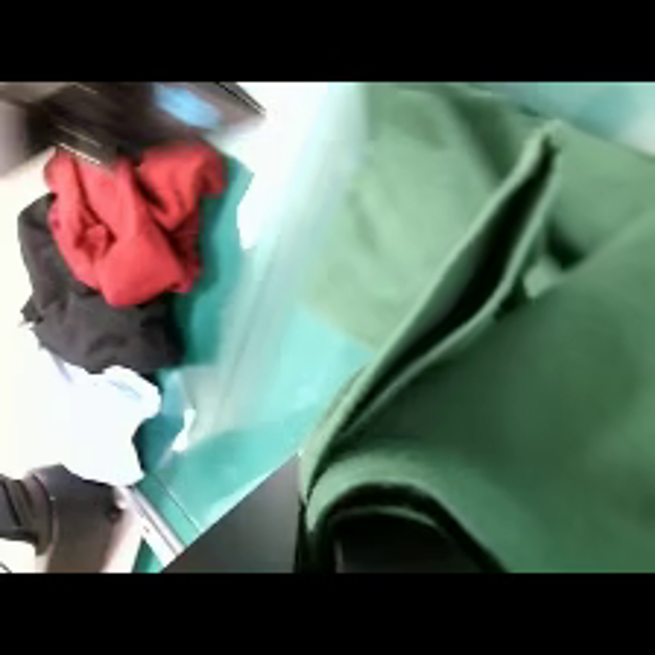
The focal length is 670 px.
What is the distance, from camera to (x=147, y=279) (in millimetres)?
606

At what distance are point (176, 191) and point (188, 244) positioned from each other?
51mm

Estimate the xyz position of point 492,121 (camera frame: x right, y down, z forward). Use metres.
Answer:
(0.123, -0.144, 0.397)

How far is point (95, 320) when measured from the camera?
2.137 ft

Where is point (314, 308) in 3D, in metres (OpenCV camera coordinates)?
(0.024, -0.044, 0.527)

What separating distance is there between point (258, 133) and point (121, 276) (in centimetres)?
17.8

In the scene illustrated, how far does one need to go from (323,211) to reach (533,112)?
16.9 centimetres

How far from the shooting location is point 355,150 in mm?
479

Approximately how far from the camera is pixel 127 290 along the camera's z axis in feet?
2.011

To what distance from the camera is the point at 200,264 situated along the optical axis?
61.9 centimetres

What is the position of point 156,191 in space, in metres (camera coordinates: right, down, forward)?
(-0.113, -0.152, 0.590)

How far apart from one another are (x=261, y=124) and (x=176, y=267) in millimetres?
145

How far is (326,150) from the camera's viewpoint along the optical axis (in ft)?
1.641

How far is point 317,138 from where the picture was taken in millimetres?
505

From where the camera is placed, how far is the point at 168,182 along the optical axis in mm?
584

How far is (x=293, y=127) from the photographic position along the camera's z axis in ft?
1.710

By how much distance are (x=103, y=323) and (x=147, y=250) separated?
0.319 ft
